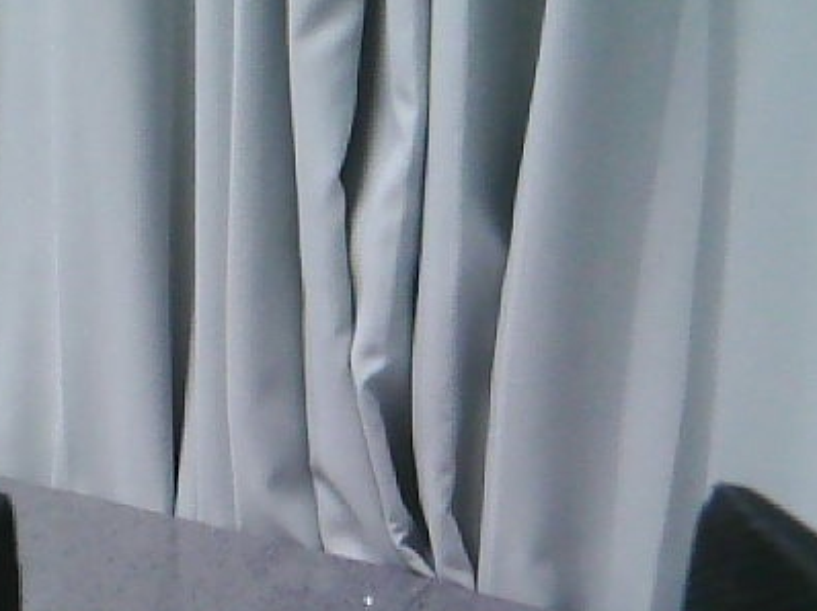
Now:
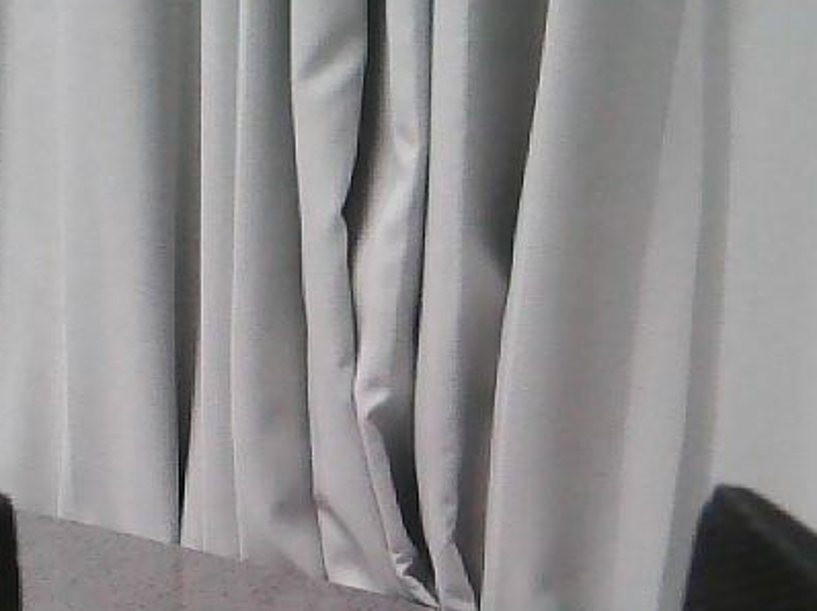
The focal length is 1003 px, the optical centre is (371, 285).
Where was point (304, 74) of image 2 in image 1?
[302, 31]
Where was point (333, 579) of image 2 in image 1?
[329, 549]
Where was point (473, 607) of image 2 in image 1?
[470, 577]
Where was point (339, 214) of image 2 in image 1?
[337, 177]
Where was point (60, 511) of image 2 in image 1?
[54, 481]
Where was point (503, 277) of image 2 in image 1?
[503, 241]
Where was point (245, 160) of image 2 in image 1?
[239, 123]
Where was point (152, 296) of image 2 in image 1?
[146, 263]
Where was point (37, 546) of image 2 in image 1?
[32, 516]
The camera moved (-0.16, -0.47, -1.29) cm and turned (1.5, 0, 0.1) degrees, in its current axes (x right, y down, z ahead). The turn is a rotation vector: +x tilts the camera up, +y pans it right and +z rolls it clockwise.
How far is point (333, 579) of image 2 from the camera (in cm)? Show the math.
In image 1: (329, 549)
Lens distortion: small
With the camera's turn undone = (329, 549) rotated by (-1.5, 0, -0.1) degrees = (329, 577)
Parallax in x = 329 - 333 = -4 px, too small to triangulate
Estimated depth ≈ 68.8 cm
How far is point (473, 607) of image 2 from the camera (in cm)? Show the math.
In image 1: (470, 577)
Lens distortion: small
With the camera's turn undone = (470, 577) rotated by (-1.5, 0, -0.1) degrees = (471, 606)
Parallax in x = 471 - 473 = -2 px, too small to triangulate
Estimated depth ≈ 64.6 cm
